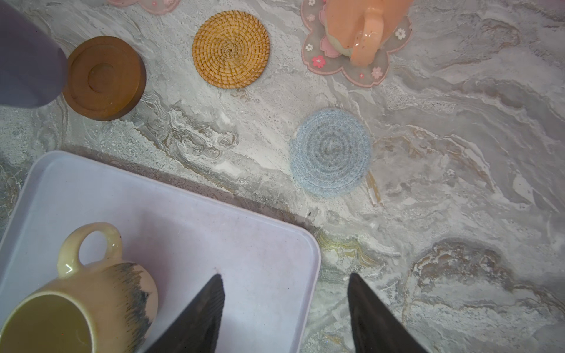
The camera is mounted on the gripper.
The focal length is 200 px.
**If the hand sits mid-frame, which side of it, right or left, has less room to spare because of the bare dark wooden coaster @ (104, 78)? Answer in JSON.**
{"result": "left"}

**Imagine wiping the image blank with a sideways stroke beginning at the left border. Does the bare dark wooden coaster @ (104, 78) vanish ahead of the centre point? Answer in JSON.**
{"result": "yes"}

